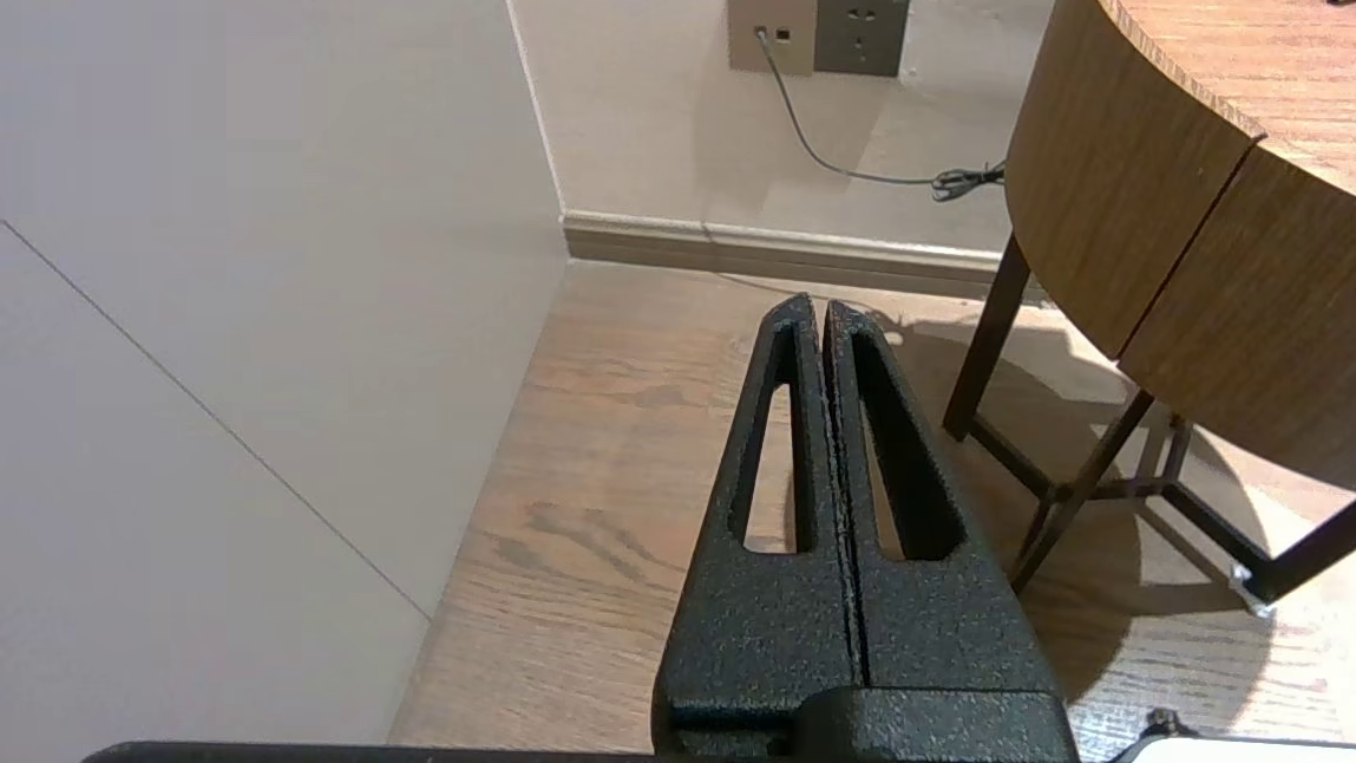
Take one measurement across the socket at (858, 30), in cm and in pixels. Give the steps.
Real size ≈ 8.2 cm
Edges: (817, 28), (904, 34)
Size in the image = √((904 − 817)² + (34 − 28)²) = 87 px
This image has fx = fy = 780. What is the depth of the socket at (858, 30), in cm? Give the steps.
Distance from the camera = focal length × real size / size in the image = 780 × 8.2 / 87 = 73.5 cm
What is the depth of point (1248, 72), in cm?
33.9
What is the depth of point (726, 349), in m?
0.95
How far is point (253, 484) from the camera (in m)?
0.49
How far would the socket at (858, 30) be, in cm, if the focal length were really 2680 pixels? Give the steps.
Distance from the camera = focal length × real size / size in the image = 2680 × 8.2 / 87 = 252.6 cm
